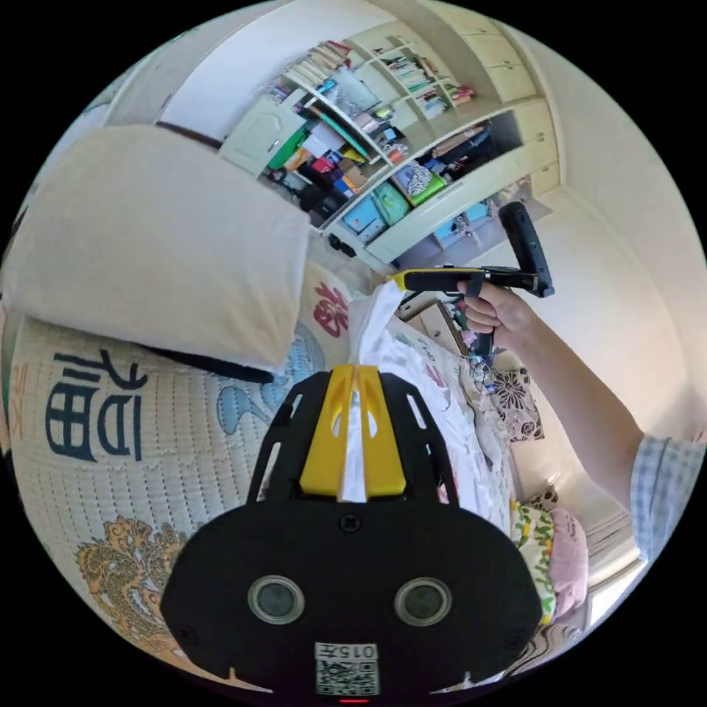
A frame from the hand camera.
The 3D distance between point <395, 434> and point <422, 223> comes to 235.1 centimeters.
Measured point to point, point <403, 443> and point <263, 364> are 11.7 centimeters apart.
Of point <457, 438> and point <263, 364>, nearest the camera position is point <263, 364>.
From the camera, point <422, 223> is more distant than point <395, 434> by 173.2 centimeters.
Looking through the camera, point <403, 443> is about 7.4 centimeters away.
